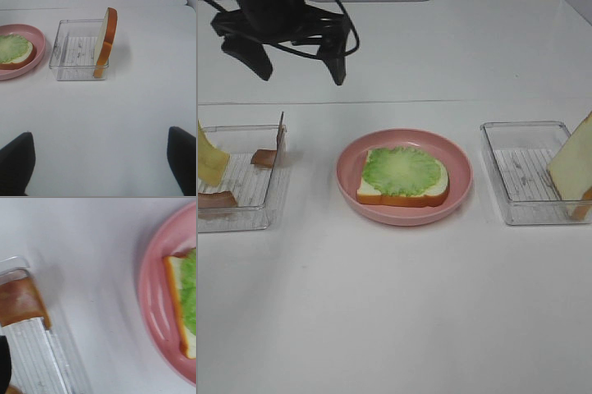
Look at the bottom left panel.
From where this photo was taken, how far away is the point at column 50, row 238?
29.1 centimeters
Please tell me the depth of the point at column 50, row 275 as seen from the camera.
29.4 centimeters
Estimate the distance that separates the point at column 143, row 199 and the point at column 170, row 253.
6.8 centimeters
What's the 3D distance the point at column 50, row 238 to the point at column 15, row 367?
14.4 centimeters
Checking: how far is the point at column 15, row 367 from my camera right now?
30.0 centimeters
